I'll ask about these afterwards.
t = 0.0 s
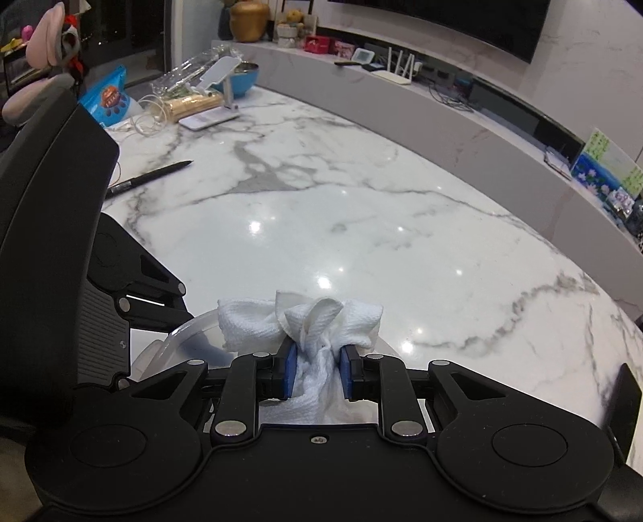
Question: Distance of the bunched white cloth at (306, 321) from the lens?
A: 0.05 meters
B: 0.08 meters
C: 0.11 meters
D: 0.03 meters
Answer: C

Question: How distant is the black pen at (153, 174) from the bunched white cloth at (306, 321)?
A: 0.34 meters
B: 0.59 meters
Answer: A

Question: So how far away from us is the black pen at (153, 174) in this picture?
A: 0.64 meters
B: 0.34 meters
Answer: B

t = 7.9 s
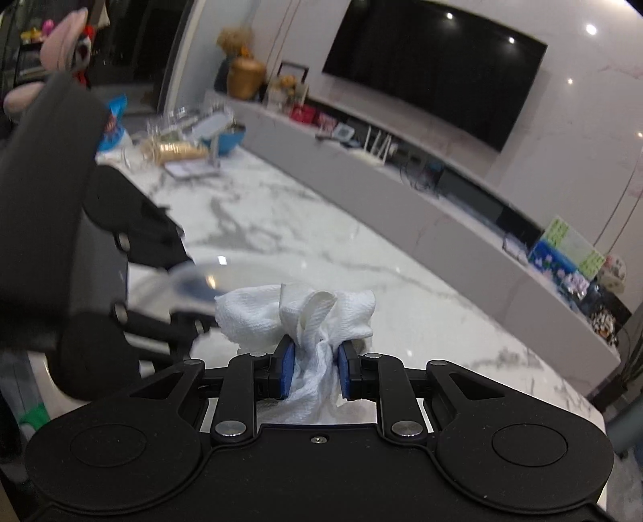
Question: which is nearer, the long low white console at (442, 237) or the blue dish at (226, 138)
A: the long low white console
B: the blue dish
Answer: B

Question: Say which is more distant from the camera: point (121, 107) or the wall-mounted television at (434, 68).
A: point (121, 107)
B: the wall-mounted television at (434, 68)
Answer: B

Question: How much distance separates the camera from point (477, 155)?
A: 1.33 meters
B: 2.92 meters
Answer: A

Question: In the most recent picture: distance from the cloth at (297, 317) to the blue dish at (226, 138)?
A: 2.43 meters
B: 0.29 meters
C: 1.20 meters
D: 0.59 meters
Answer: D

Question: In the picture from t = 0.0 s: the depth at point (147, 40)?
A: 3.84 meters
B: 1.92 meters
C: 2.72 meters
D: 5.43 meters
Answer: B

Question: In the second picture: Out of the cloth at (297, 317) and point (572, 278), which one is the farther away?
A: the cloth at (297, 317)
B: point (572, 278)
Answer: B

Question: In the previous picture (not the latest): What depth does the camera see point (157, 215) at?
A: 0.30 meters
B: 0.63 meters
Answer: A

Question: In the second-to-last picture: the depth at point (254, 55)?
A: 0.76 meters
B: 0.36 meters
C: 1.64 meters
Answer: C

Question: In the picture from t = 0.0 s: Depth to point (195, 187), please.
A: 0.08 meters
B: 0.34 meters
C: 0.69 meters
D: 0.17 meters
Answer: B

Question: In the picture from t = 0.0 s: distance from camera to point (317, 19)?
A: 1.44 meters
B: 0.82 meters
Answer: A

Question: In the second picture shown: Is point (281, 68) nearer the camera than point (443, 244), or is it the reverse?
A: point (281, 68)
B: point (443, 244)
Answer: B

